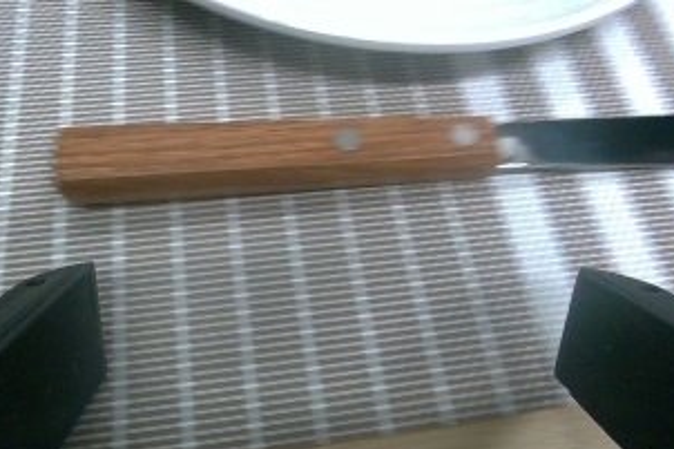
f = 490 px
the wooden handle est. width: 1.5 centimetres
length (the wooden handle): 9.6 centimetres
